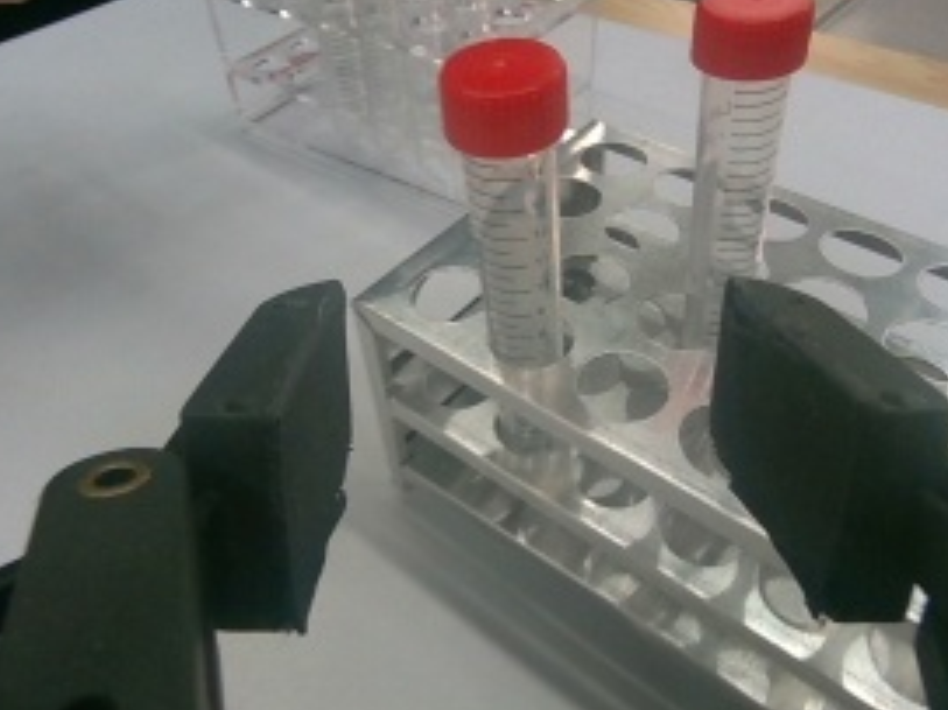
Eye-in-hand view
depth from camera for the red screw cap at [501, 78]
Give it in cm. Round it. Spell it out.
Twelve centimetres.
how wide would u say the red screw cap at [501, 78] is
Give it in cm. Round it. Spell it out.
Two centimetres.
